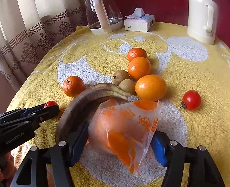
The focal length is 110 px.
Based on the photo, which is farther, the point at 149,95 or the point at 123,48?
the point at 123,48

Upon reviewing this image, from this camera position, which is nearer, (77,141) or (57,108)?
(77,141)

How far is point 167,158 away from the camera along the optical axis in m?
0.060

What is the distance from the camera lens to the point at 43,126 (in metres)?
0.150

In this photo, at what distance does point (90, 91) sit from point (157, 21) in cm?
86.5

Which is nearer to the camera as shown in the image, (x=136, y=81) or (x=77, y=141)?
(x=77, y=141)

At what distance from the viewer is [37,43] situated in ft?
1.537

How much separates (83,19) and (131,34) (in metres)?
0.702

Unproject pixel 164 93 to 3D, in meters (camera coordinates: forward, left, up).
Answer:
(0.131, -0.067, 0.001)

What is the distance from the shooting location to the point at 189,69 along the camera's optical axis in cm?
17.1

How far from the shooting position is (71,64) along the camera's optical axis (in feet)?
0.886

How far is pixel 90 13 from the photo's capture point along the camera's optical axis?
1.101 feet

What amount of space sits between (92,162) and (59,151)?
0.058 metres

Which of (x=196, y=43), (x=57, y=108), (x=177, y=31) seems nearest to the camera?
(x=57, y=108)

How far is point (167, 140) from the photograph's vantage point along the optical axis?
7.6 centimetres

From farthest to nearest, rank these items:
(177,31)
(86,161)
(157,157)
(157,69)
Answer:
1. (177,31)
2. (157,69)
3. (86,161)
4. (157,157)

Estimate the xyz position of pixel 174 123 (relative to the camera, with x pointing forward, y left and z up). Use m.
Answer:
(0.117, -0.078, -0.040)

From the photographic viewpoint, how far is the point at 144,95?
133 millimetres

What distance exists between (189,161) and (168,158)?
2.1 centimetres

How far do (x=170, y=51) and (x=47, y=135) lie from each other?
0.313 meters

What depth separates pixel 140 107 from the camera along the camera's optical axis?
0.098 meters

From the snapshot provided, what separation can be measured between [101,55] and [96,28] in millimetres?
201

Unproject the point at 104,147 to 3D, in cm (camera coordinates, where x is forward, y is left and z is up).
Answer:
(8.6, 1.0, -4.9)
